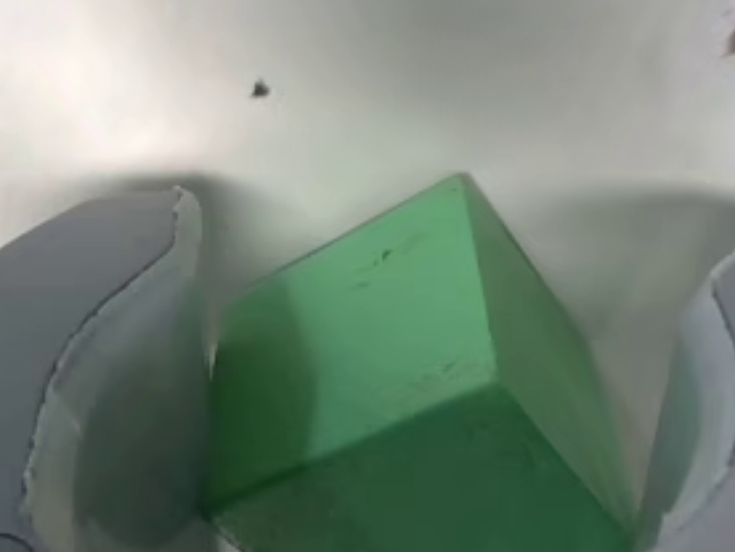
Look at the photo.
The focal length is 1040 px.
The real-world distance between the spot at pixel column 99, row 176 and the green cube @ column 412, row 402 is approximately 0.059m.
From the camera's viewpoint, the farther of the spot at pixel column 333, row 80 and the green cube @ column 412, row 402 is the spot at pixel column 333, row 80.
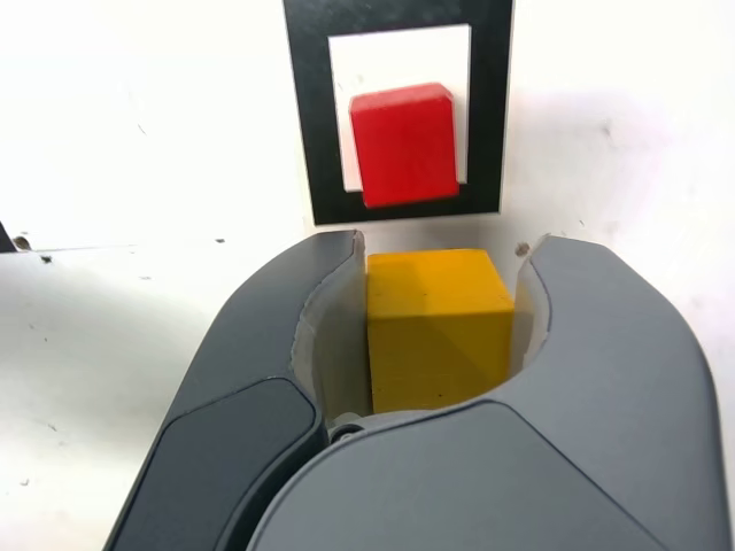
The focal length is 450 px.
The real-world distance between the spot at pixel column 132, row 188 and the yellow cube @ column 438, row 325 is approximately 0.188m.
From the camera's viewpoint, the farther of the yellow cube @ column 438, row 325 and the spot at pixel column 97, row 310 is the spot at pixel column 97, row 310.
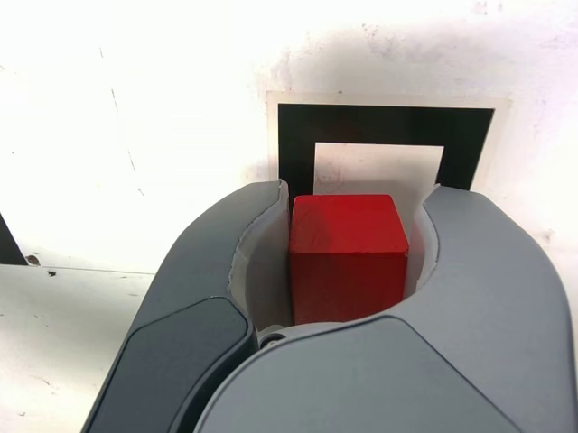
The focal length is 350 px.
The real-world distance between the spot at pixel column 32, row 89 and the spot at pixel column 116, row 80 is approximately 0.044m.
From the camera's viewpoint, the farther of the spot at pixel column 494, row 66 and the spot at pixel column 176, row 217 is the spot at pixel column 176, row 217.
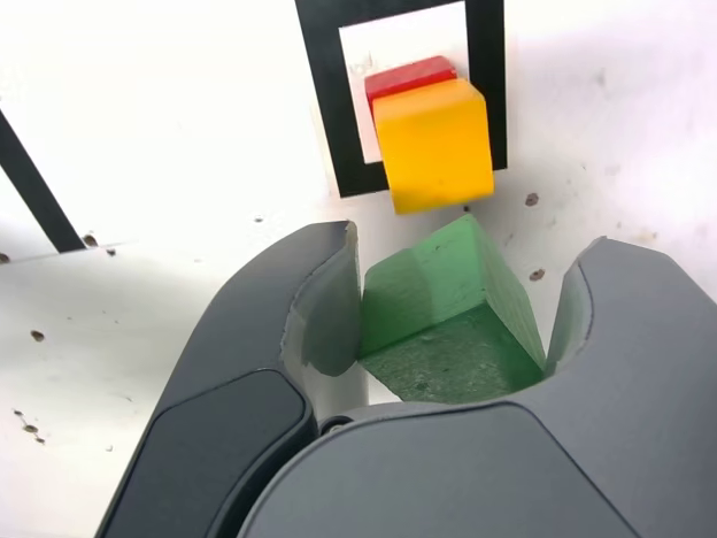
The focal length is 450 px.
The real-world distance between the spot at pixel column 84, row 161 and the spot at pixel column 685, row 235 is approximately 0.364m.
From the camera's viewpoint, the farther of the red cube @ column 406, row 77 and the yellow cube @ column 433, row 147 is the red cube.
